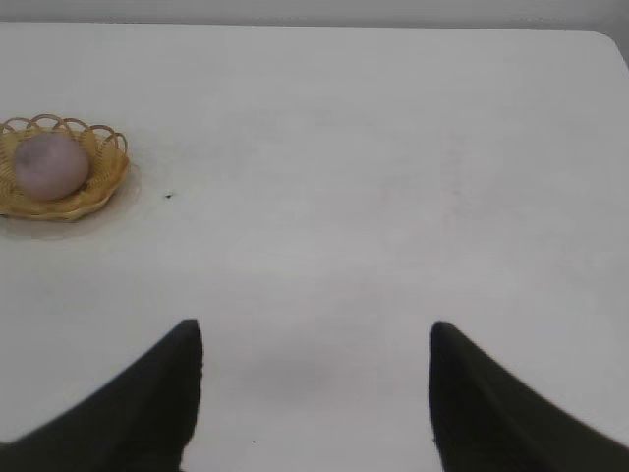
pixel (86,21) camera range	63.0 cm
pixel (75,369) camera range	33.6 cm
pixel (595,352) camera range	33.6 cm
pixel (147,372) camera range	9.3 cm
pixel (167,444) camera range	9.8 cm
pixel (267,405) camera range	31.8 cm
